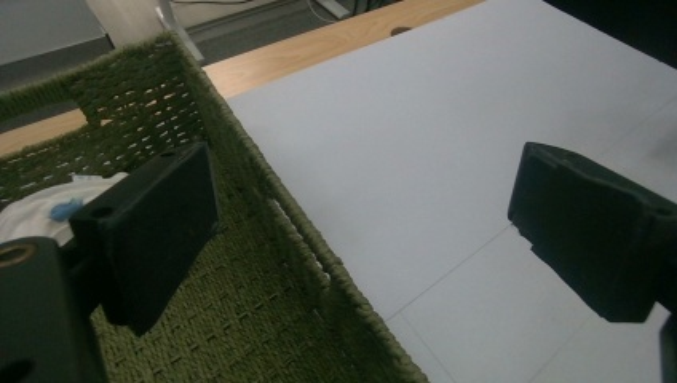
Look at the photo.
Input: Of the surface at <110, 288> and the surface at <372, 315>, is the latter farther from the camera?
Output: Yes.
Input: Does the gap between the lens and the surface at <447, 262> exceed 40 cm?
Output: No.
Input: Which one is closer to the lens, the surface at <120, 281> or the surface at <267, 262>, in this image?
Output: surface at <120, 281>
